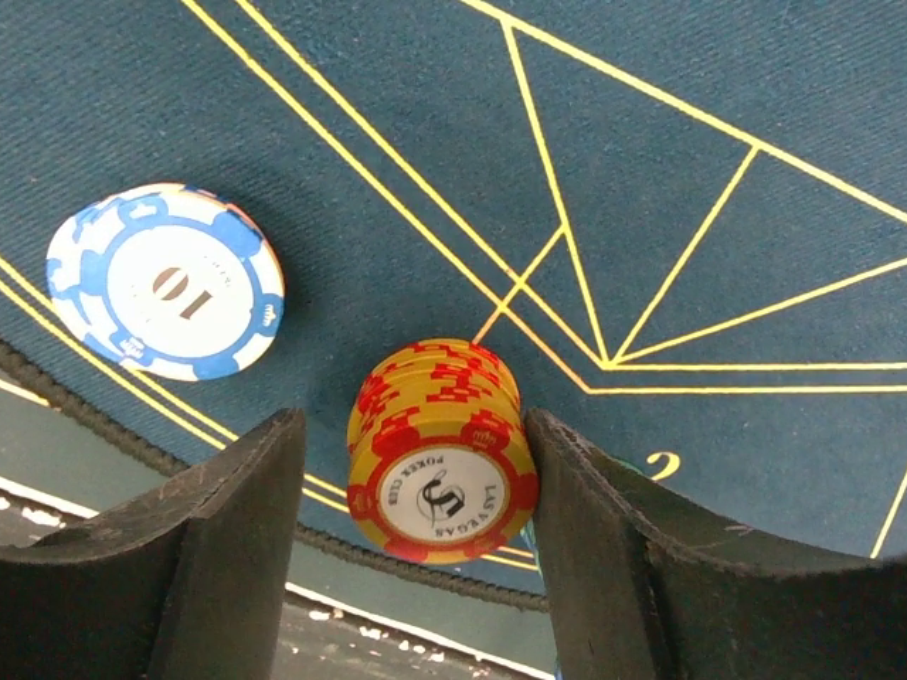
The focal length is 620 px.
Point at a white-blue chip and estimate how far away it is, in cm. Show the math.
Location: (166, 286)
Edges: (48, 249), (282, 307)
Span in the image = sqrt((282 - 48)^2 + (307 - 249)^2) = 241 px
Real span: about 5.0 cm
Depth = focal length * real span / span in the image = 620 * 5.0 / 241 = 12.9 cm
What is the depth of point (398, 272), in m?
0.143
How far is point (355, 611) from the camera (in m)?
0.208
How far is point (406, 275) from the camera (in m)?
0.143
